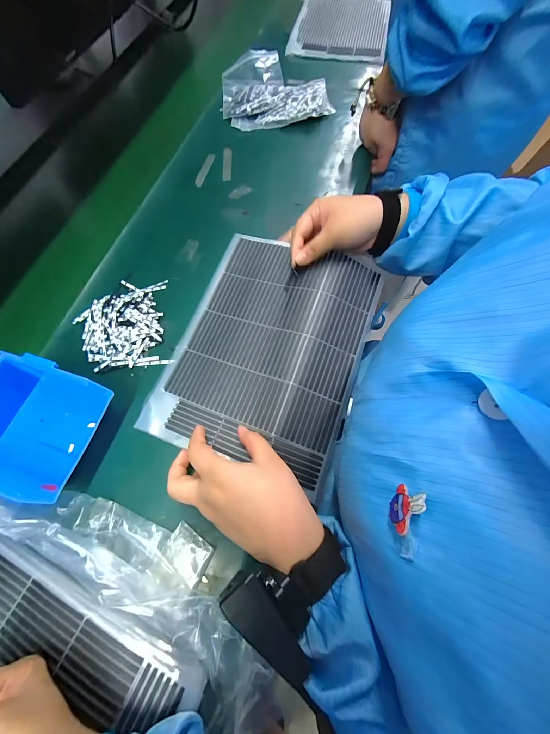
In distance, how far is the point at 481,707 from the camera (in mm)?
115

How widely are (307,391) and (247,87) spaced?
0.70 m

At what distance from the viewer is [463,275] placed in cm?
24.9

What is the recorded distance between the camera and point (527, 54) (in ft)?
1.29

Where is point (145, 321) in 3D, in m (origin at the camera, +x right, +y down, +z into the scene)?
(-0.178, -0.063, 0.370)

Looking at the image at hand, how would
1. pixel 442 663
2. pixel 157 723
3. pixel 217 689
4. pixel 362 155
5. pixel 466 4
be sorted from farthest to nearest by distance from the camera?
1. pixel 362 155
2. pixel 466 4
3. pixel 217 689
4. pixel 157 723
5. pixel 442 663

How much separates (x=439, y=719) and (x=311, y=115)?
31.33 inches

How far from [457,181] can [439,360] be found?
0.29 metres

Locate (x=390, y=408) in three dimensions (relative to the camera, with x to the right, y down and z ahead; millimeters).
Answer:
(91, 33, 222)

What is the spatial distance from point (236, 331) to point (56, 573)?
11.93 inches

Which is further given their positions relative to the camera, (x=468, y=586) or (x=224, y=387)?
(x=224, y=387)

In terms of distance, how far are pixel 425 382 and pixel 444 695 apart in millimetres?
163

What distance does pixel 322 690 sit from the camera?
18.0cm

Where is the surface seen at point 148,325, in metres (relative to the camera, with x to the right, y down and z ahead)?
(-0.174, -0.058, 0.370)

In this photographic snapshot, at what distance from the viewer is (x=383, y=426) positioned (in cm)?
21.7

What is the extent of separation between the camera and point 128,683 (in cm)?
21.7

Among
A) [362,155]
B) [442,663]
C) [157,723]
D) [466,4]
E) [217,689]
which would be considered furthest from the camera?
[362,155]

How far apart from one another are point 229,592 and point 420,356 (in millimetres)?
225

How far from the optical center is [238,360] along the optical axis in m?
0.35

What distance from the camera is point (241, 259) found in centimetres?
40.2

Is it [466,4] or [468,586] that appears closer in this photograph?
[468,586]

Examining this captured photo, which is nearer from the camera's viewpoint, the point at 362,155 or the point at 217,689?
the point at 217,689

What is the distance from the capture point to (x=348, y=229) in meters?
0.34
